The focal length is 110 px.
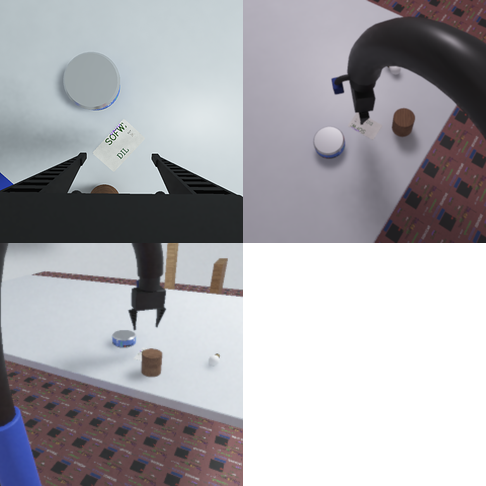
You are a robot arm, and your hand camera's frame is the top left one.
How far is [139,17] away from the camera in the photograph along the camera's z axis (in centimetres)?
19.1

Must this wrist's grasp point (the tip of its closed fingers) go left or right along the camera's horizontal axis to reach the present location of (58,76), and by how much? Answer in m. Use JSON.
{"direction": "left", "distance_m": 0.109}

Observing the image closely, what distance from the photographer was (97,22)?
0.191 m

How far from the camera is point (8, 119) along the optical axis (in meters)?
0.199

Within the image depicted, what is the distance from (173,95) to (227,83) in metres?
0.100

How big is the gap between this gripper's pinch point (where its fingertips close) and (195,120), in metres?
0.167

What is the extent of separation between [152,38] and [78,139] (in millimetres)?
222

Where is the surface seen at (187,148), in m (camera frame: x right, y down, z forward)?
(0.122, 0.049, 0.206)

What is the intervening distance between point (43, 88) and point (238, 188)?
1.333ft

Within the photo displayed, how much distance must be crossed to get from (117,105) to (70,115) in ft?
0.279

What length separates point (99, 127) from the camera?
0.661ft

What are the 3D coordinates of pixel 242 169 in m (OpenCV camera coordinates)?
(0.228, 0.090, 0.210)

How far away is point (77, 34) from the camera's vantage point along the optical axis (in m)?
0.191

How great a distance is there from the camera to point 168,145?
20.5 cm

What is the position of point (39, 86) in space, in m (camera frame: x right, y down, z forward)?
(-0.144, -0.062, 0.196)

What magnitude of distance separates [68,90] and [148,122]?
141mm

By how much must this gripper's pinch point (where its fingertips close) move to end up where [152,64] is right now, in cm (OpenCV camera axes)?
(5.6, -13.6, 8.0)

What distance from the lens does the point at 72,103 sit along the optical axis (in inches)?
7.82

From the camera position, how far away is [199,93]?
20.0 centimetres

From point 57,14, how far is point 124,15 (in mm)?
114

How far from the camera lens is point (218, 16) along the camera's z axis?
0.192m
